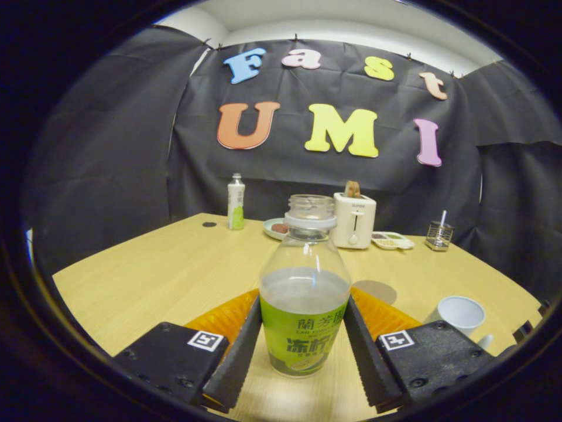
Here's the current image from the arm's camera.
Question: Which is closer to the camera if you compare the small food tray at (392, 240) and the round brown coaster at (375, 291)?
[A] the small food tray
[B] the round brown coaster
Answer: [B] the round brown coaster

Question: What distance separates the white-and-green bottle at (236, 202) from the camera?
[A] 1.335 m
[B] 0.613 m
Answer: [B] 0.613 m

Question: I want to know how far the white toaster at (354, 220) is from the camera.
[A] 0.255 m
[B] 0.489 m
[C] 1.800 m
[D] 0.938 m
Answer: [B] 0.489 m

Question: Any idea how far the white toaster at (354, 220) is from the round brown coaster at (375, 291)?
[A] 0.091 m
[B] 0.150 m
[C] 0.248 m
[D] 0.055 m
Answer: [C] 0.248 m

